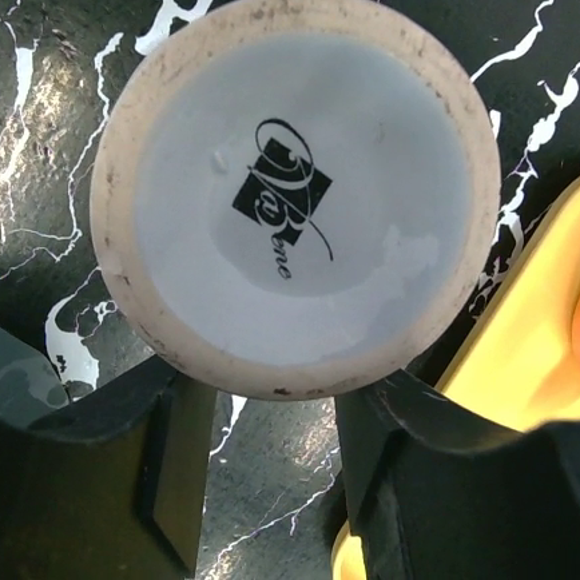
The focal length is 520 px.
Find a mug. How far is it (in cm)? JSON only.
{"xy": [296, 179], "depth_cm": 8.1}
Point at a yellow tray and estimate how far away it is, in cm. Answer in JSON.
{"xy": [512, 373], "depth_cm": 21.3}
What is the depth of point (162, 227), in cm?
8.0
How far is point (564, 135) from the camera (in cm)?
19.0
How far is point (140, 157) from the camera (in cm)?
7.6
